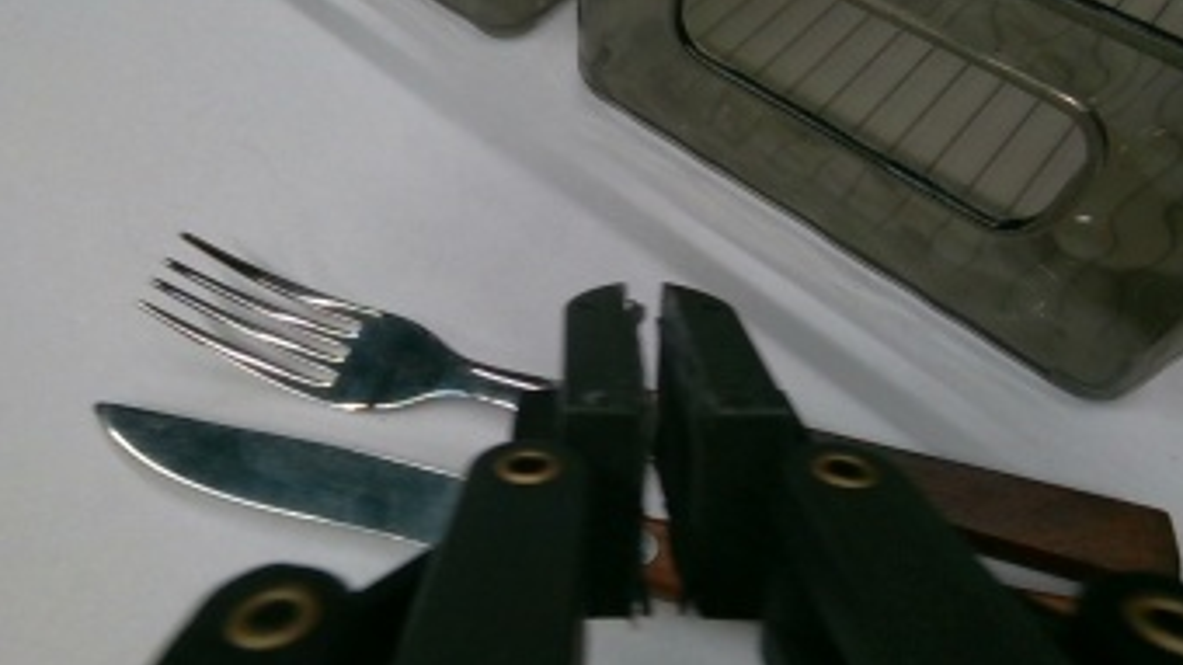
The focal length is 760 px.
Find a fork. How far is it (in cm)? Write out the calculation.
Position in the image: (353, 356)
Endpoints: (323, 401), (360, 307)
Apparent size = sqrt((360 - 323)^2 + (401 - 307)^2) = 101 px
True size ≈ 2.3 cm
Distance = focal length * true size / apparent size = 760 * 2.3 / 101 = 17.3 cm
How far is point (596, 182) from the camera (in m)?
0.191
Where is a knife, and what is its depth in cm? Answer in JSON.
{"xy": [1073, 534], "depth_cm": 13.2}
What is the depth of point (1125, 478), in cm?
14.5
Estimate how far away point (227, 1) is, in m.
0.237
